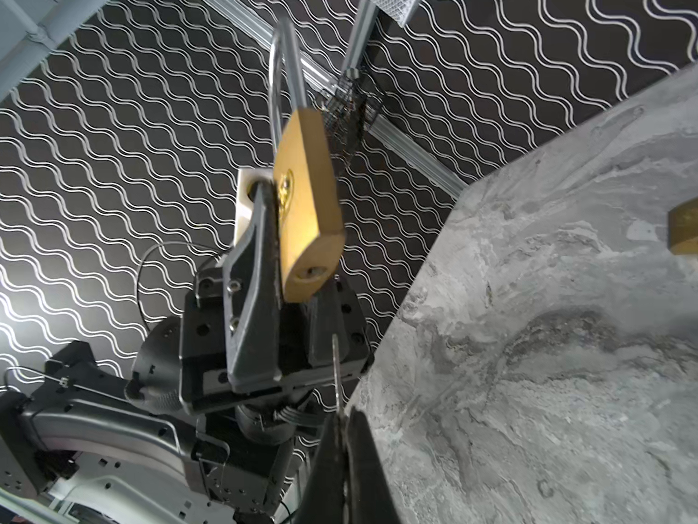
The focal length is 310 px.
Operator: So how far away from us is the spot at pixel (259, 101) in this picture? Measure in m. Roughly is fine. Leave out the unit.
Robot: 0.76
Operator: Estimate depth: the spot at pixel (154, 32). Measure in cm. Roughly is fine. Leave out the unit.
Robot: 71
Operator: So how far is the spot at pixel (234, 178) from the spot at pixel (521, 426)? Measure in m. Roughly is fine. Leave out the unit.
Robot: 0.70
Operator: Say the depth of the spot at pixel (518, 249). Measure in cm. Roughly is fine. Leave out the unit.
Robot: 45
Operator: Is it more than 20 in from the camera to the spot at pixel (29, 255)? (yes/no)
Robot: yes
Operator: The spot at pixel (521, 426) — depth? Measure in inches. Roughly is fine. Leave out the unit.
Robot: 12
